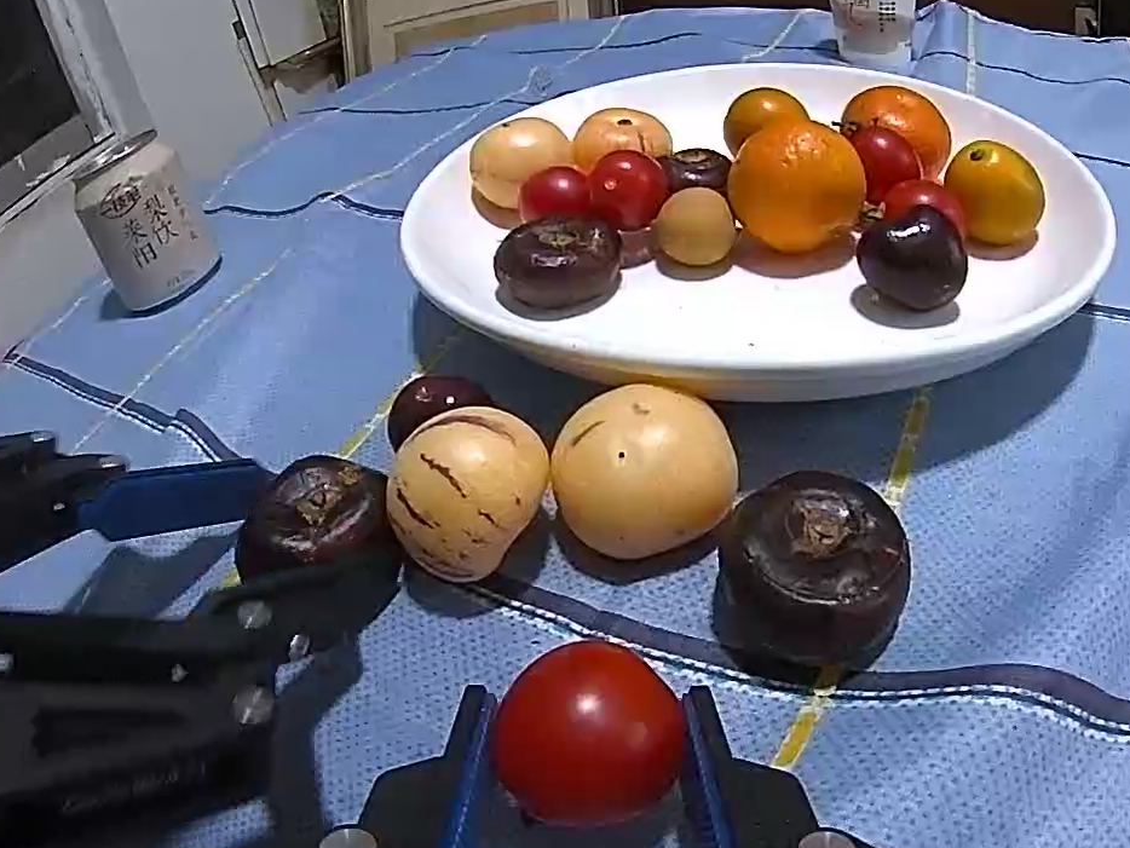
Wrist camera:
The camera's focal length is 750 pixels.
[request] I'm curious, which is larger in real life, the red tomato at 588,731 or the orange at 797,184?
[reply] The orange
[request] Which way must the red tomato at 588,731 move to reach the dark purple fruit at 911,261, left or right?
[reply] Right
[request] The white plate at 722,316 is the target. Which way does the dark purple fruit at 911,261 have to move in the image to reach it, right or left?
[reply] Left
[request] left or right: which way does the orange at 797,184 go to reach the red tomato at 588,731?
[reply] Left
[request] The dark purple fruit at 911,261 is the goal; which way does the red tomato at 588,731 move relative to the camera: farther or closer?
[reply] Farther
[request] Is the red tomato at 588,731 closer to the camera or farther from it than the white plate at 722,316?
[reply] Closer
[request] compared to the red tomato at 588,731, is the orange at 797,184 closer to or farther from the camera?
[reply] Farther
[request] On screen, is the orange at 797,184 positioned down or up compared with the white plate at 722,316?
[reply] Up
